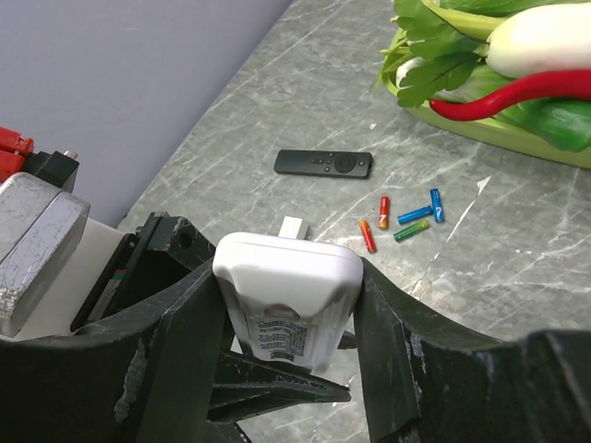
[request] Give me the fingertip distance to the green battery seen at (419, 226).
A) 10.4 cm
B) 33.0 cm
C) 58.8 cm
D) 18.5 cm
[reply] B) 33.0 cm
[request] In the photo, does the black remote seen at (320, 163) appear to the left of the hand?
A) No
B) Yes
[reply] A) No
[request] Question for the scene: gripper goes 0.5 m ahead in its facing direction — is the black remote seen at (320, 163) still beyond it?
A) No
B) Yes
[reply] A) No
